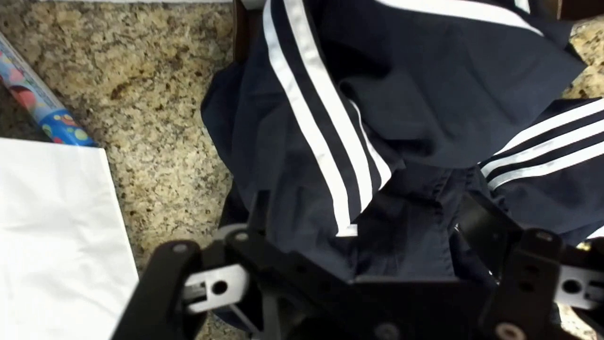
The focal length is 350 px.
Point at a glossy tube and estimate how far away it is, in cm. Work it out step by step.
Position in the image: (37, 102)
Opposite edges: (25, 108), (48, 88)
Span in the image = √((48 - 25)² + (108 - 88)²) = 30 px
Actual span ≈ 3.4 cm
Depth = focal length · actual span / span in the image = 350 · 3.4 / 30 = 39.7 cm
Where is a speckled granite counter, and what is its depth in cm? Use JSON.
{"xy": [146, 118], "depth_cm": 42.8}
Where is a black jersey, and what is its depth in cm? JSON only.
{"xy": [453, 85], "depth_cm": 22.9}
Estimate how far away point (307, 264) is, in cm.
9.4
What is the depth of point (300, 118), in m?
0.222
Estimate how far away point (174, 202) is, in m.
0.445
